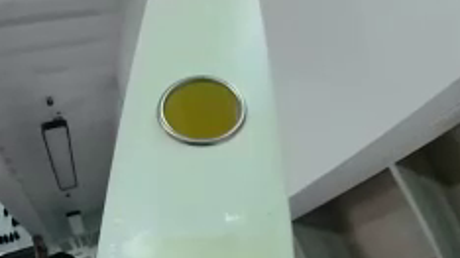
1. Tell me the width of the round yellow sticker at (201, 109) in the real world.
31 millimeters
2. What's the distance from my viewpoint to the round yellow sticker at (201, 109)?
103 millimeters
